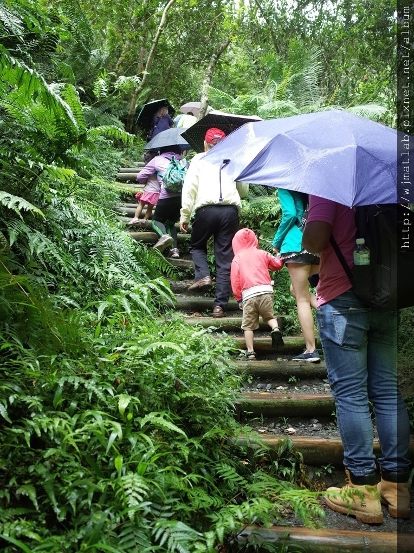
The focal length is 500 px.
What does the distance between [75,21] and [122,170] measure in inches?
116

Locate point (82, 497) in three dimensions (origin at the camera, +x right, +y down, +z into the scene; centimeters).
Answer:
(-56, 100, 226)

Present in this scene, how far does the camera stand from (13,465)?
2258mm

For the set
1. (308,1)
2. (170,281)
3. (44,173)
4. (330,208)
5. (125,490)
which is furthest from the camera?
(308,1)

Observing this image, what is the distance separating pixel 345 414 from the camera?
9.51ft

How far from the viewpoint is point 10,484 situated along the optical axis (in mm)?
2141

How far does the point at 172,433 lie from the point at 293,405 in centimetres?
146

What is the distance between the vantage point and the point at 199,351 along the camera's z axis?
11.8 ft

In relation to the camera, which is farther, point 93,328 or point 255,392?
point 255,392

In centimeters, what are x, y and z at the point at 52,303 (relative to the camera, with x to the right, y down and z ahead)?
(-103, 18, 332)

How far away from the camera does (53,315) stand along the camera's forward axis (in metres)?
2.98

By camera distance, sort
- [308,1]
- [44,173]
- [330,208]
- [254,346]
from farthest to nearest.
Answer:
[308,1] → [254,346] → [44,173] → [330,208]

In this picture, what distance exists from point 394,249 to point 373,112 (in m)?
6.05

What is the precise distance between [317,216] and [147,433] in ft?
5.19

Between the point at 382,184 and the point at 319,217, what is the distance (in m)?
0.45

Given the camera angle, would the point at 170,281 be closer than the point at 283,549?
No

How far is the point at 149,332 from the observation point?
3.70 metres

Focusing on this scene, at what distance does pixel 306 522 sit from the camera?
251 centimetres

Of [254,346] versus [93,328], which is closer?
[93,328]

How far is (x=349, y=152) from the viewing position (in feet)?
8.62

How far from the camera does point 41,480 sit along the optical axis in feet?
7.37

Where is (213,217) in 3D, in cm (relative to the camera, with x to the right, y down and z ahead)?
(8, -68, 575)

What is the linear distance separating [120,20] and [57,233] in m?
9.35
